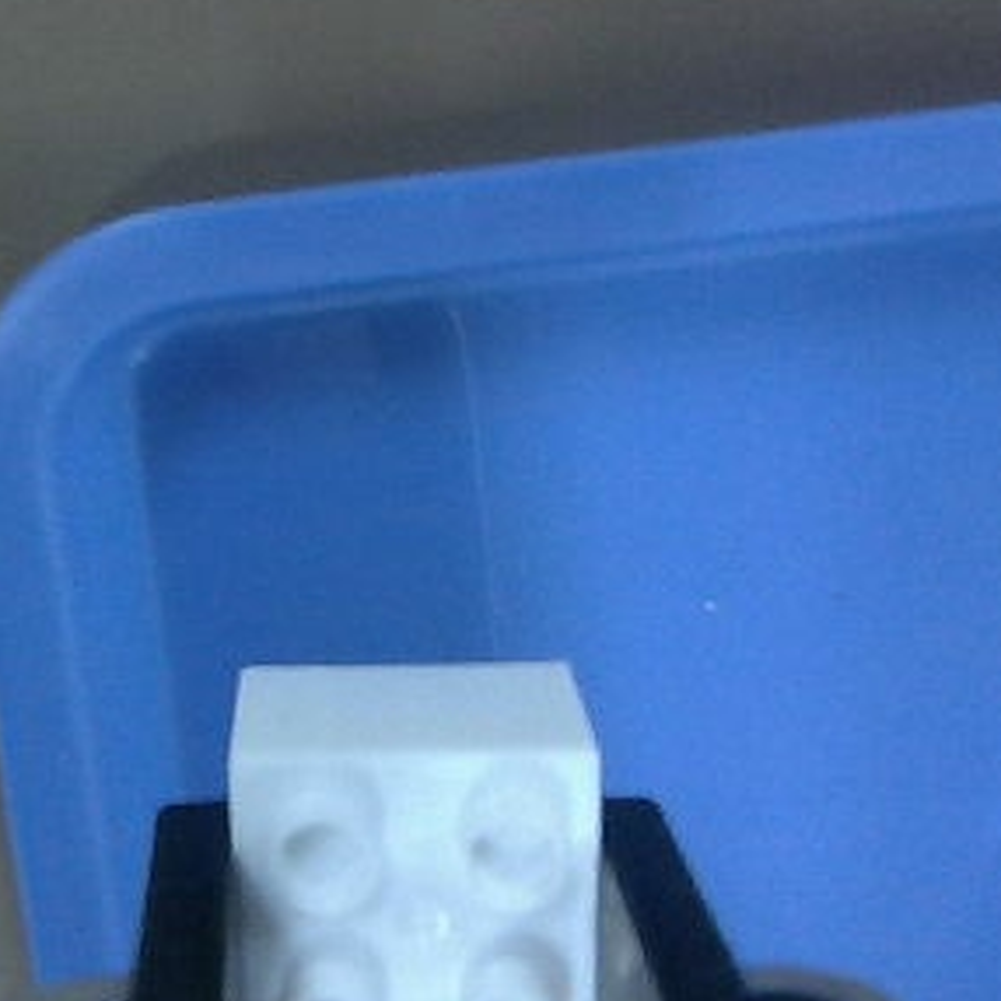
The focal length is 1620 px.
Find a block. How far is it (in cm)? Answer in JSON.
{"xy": [414, 803], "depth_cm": 14.1}
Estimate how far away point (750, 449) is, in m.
0.268
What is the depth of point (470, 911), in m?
0.142
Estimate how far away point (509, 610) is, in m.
0.273
